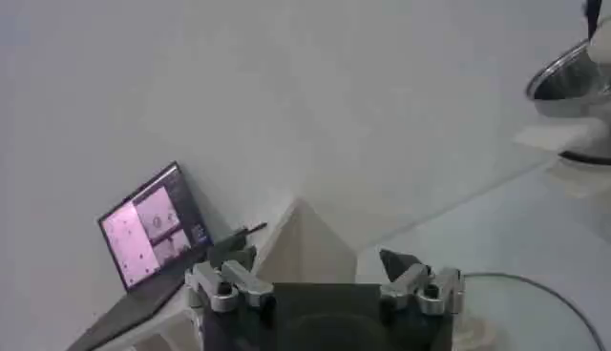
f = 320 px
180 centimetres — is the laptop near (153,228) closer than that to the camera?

yes

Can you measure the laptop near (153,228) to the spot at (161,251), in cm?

6.8 centimetres

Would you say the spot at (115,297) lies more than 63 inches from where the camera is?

no

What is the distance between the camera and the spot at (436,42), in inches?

24.2 inches

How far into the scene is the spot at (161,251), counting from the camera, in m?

0.864 metres

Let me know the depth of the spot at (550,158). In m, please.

0.631 metres

